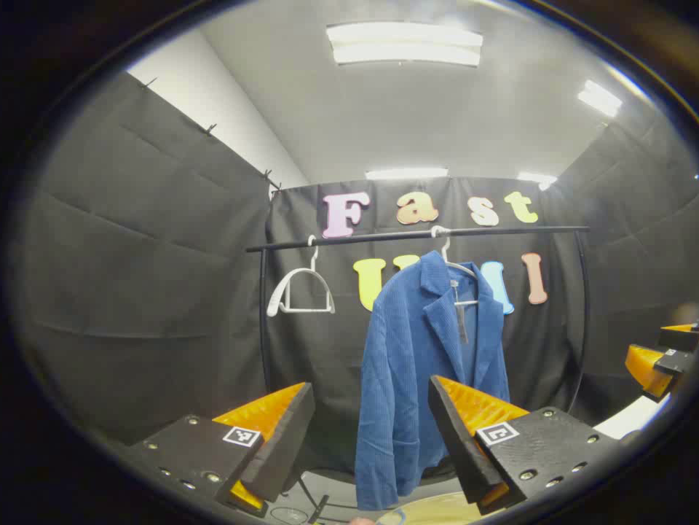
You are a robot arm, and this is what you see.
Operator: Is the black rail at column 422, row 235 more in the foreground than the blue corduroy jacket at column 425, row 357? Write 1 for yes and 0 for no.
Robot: 0
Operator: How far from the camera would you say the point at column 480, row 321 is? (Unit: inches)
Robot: The depth is 18.9 inches.
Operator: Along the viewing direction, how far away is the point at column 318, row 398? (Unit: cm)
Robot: Close to 89.6 centimetres.
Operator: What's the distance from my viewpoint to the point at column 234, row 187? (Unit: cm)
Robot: 114.1 centimetres.
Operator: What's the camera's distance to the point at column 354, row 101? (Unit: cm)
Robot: Depth: 176.1 centimetres.
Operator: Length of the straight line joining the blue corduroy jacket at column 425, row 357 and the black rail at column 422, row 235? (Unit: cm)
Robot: roughly 30.7 centimetres
